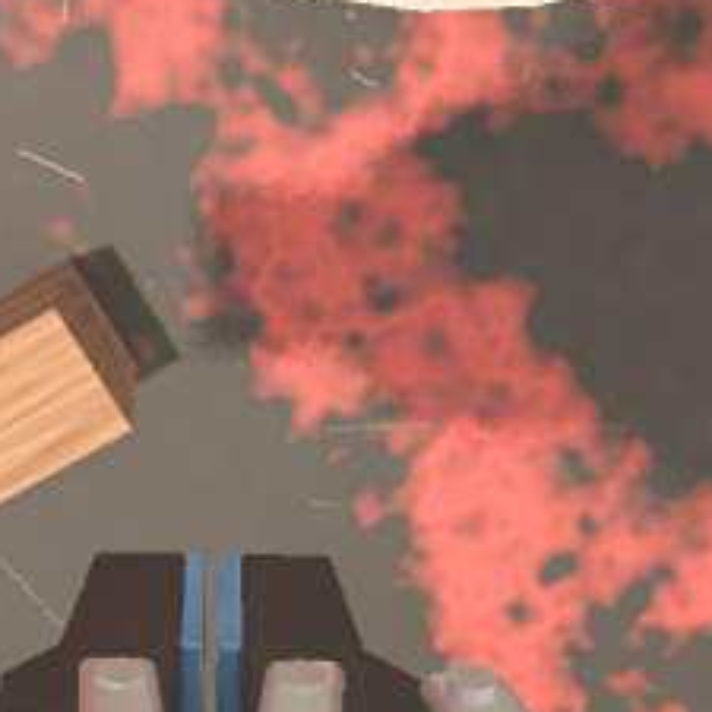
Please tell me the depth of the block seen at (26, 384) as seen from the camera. Approx. 0.229m
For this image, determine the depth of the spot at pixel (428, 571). Approx. 0.283m
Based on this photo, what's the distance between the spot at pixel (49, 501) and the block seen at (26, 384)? Approx. 0.047m
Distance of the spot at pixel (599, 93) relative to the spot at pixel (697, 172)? Approx. 0.023m
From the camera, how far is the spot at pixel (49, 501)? Approx. 0.270m
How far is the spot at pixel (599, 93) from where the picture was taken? Approx. 0.258m
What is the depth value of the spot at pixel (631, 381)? Approx. 0.276m
